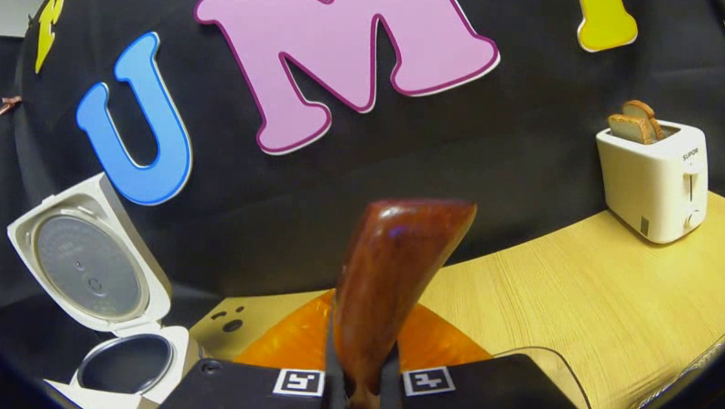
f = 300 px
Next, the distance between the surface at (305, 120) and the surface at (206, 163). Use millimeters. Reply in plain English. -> Looks like 192 millimeters.
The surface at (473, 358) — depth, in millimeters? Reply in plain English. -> About 81 millimeters from the camera.
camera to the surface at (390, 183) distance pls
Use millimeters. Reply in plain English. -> Approximately 447 millimeters.
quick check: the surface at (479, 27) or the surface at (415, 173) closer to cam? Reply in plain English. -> Closer: the surface at (479, 27)
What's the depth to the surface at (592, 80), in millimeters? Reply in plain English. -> 315 millimeters or so.
